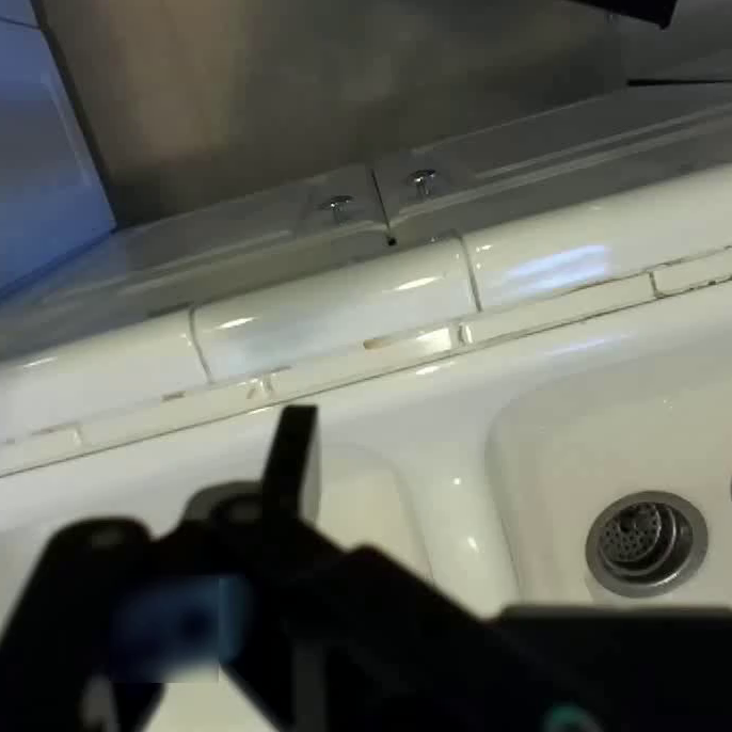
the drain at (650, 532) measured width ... 11.3 cm
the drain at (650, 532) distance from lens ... 72.0 cm
